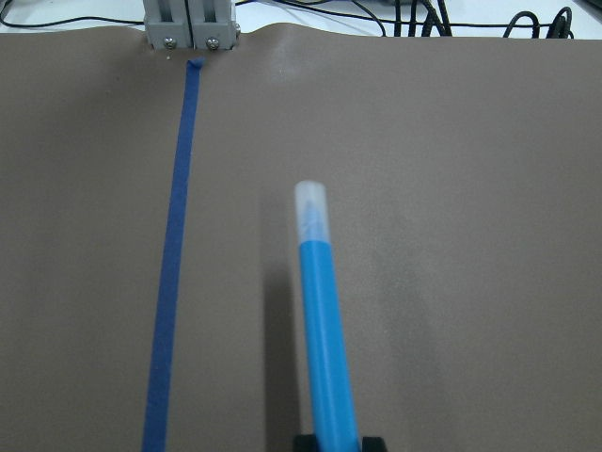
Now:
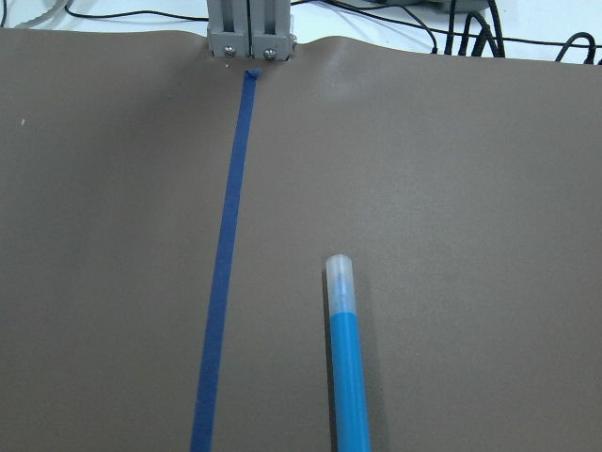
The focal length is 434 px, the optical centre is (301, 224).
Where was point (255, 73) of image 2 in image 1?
[198, 63]
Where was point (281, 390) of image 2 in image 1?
[243, 384]
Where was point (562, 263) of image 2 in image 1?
[525, 227]
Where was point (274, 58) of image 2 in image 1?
[217, 48]
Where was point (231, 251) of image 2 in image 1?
[182, 244]
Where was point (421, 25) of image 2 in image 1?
[369, 16]
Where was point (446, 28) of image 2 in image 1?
[393, 18]
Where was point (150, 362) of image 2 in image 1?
[95, 368]
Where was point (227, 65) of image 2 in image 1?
[168, 57]
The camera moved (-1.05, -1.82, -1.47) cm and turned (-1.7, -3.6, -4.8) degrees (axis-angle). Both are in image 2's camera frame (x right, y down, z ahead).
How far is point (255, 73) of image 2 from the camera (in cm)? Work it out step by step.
In image 1: (198, 63)
Lens distortion: small
With the camera's turn undone = (198, 63) rotated by (1.7, 3.6, 4.8) degrees = (240, 43)
Disparity in y = 43 - 73 = -30 px
Pixels from centre = 43 - 224 = -181 px
Depth = (focal length * move down - pixels from centre * move ahead) / disparity = (434 * (-1.82) - (-181) * (-1.47)) / (-30) = (-789.88 - 266.07) / (-30) = -1055.95 / (-30) = 35.2 cm
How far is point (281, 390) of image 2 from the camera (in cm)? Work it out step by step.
In image 1: (243, 384)
Lens distortion: small
With the camera's turn undone = (243, 384) rotated by (1.7, 3.6, 4.8) degrees = (259, 364)
Disparity in y = 364 - 390 = -26 px
Pixels from centre = 364 - 224 = 140 px
Depth = (focal length * move down - pixels from centre * move ahead) / disparity = (434 * (-1.82) - 140 * (-1.47)) / (-26) = (-789.88 - (-205.8)) / (-26) = -584.08 / (-26) = 22.5 cm
